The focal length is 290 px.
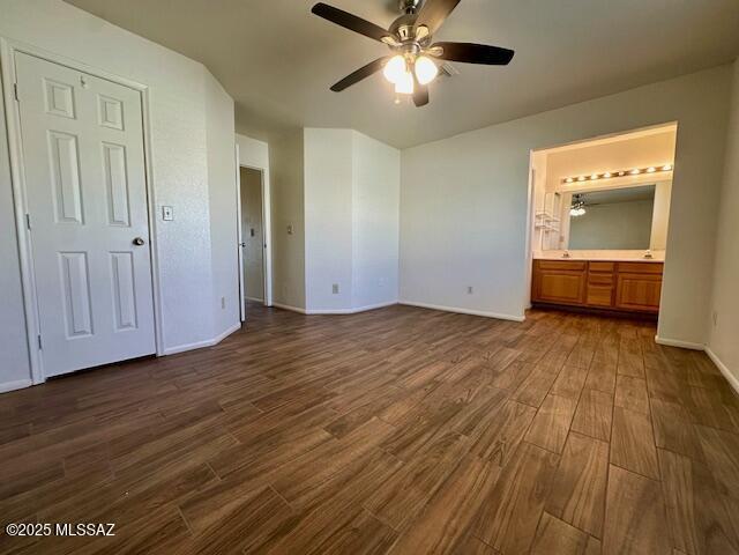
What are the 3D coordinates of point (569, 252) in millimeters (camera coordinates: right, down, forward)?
(3278, -406, 4793)

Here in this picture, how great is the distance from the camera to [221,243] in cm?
296

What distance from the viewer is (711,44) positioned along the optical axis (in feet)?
7.27

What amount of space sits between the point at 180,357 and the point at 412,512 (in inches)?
88.4

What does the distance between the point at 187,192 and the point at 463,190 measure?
3325 mm

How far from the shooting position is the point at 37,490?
3.64 ft

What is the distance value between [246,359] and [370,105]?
2.86 m

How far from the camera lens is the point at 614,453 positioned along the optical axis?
1.33 meters

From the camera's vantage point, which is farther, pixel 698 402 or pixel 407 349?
pixel 407 349

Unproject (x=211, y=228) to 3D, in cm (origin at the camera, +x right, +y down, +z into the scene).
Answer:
(-150, -47, 279)

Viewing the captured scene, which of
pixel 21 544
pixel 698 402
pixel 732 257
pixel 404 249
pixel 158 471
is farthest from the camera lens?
pixel 404 249

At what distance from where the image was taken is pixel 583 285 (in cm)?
419

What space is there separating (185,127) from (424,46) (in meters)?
2.02

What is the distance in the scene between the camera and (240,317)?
11.9 feet

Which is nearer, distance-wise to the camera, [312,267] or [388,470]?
[388,470]

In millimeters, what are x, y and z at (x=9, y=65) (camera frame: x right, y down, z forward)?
(-2174, -1281, 1771)

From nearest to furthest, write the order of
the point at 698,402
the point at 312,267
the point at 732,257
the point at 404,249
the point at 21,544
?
the point at 21,544 → the point at 698,402 → the point at 732,257 → the point at 312,267 → the point at 404,249

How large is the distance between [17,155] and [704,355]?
5371mm

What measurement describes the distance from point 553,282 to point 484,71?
322cm

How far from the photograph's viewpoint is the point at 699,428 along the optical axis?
1518mm

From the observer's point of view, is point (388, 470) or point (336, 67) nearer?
point (388, 470)

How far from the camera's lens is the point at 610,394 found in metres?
1.87

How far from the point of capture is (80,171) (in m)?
2.04
